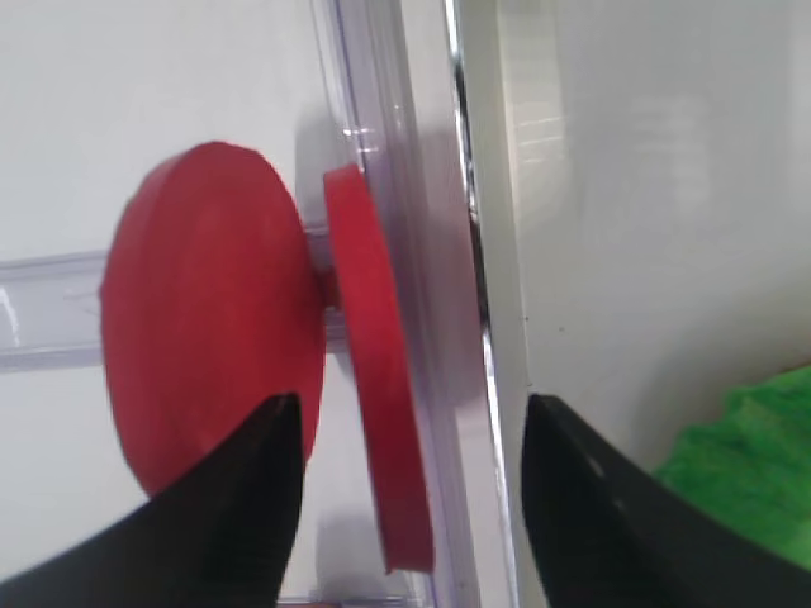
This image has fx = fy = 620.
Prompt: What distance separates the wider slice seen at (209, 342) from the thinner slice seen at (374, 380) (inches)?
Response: ~1.4 in

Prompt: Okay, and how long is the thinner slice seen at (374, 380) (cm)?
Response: ~7.5 cm

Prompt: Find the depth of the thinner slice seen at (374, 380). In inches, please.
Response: ~3.8 in

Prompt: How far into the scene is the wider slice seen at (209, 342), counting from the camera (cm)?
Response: ~11.3 cm

